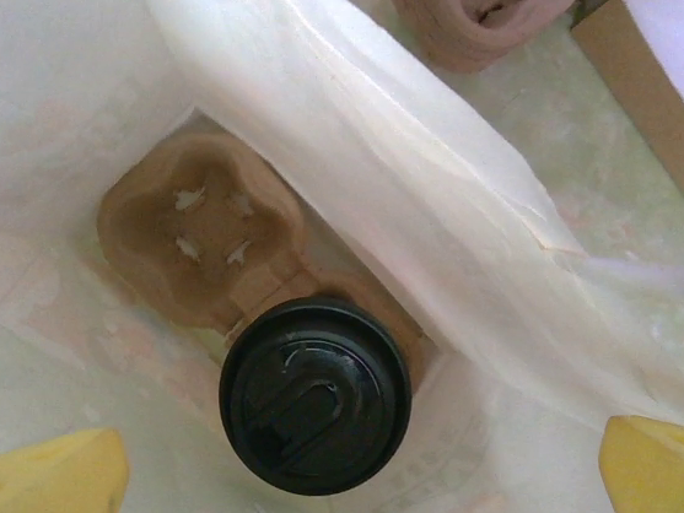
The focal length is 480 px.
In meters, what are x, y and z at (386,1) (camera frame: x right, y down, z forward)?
(0.034, -0.198, 0.369)

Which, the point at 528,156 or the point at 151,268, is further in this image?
the point at 528,156

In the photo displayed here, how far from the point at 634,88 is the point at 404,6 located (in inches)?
7.86

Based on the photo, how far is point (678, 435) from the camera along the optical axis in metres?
0.08

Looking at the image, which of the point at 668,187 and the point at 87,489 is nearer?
the point at 87,489

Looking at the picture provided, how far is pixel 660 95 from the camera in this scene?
1.157 feet

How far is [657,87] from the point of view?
0.35 m

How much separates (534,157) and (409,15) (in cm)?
15.4

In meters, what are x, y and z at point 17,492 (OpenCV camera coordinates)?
(-0.046, 0.034, 0.068)

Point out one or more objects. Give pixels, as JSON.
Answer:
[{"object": "carrier", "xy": [197, 226]}, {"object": "coffee", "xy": [314, 393]}]

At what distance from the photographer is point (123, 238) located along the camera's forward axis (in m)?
0.27

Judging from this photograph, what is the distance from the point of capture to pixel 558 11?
0.29 meters

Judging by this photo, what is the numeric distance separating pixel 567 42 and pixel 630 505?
1.315ft

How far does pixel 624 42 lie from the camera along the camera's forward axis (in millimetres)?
350

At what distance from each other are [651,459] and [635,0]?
0.41m

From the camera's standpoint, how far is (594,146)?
39.2 centimetres

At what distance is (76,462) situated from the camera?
3.17 inches

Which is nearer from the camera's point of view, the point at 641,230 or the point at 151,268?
the point at 151,268
